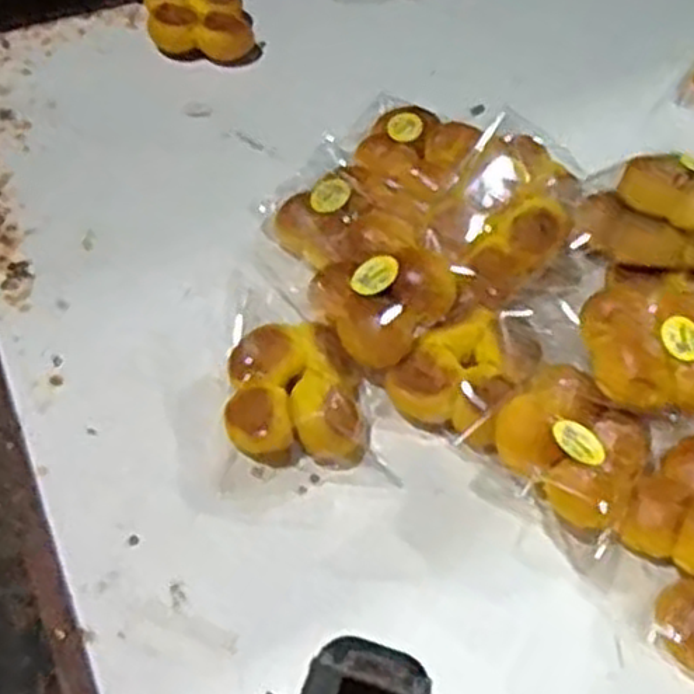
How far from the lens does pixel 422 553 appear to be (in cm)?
69.7

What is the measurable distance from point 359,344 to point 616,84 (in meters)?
0.54

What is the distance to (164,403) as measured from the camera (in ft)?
2.51

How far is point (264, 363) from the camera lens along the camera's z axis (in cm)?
73.8

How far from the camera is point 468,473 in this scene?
2.407ft

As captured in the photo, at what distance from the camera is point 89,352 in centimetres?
78.9

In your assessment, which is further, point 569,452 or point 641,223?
point 641,223

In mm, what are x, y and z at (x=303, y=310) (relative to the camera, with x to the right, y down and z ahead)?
(-38, -32, 826)

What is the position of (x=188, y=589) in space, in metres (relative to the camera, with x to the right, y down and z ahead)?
(-0.111, 0.167, 0.684)

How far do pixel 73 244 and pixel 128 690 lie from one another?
0.39m

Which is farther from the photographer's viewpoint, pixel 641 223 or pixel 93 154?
pixel 93 154

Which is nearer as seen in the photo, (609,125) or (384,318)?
(384,318)

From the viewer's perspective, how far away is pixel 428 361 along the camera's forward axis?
2.447 ft

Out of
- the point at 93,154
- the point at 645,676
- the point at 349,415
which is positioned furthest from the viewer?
the point at 93,154

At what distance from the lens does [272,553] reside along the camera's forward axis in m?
0.70

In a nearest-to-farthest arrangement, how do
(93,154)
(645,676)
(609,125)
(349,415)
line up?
(645,676), (349,415), (93,154), (609,125)

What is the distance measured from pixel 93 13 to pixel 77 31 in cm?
3.4

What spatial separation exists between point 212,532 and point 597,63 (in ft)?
2.39

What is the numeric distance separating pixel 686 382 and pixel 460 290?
0.18m

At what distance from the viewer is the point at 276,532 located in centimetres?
70.6

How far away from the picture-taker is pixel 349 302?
754mm

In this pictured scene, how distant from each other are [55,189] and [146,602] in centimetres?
40.8

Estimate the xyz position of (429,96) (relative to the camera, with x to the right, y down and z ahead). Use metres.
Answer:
(0.088, -0.270, 1.016)
